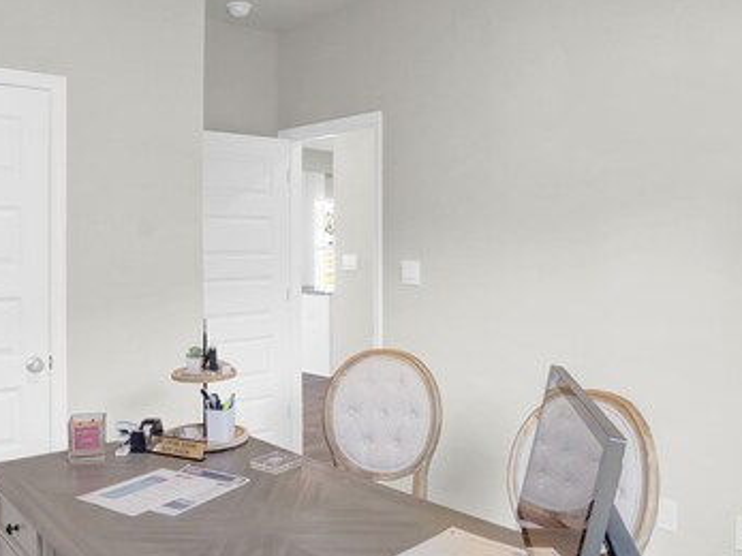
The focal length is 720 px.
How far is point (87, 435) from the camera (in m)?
2.100
